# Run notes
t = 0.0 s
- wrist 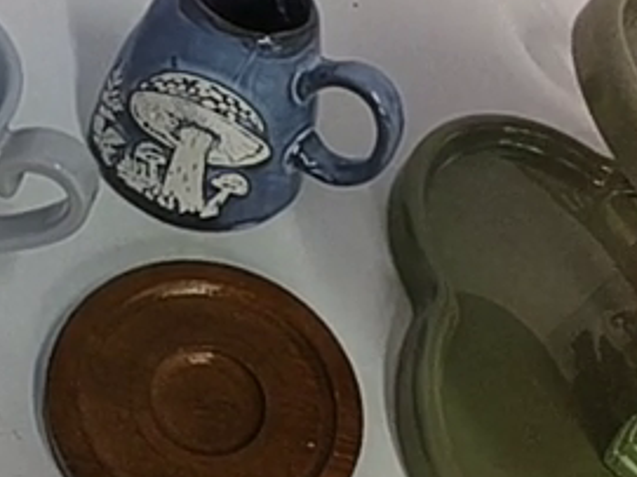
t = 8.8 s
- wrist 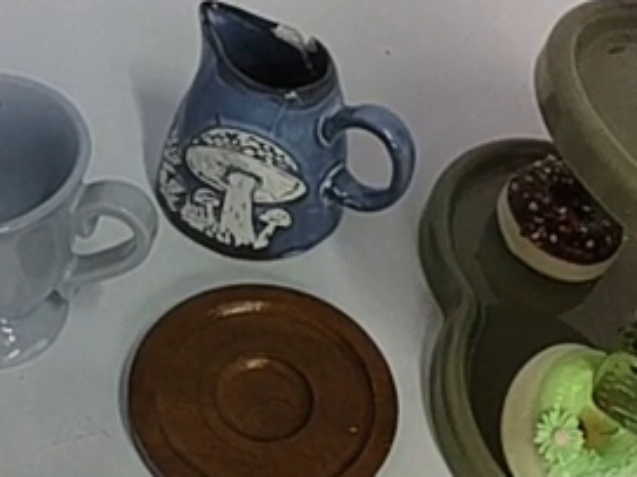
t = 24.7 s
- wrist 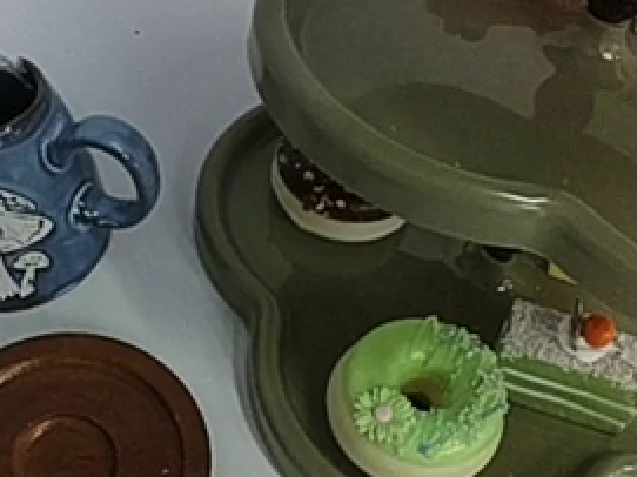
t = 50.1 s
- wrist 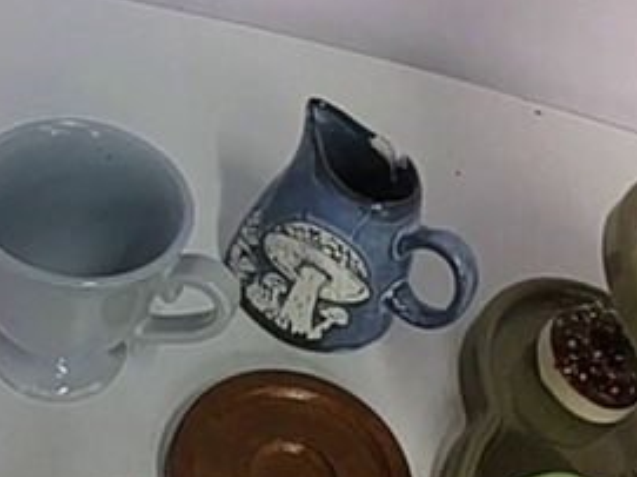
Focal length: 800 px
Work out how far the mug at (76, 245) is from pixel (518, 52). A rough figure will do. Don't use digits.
Forty-four centimetres
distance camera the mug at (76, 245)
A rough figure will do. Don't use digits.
Thirty-three centimetres
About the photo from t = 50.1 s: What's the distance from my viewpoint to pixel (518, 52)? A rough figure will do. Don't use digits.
Sixty-four centimetres
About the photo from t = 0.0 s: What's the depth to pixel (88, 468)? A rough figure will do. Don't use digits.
Twenty-four centimetres
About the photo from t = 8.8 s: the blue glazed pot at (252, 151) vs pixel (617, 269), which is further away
Pixel (617, 269)
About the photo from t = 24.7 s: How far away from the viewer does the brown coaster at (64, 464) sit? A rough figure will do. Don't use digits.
Twenty-eight centimetres
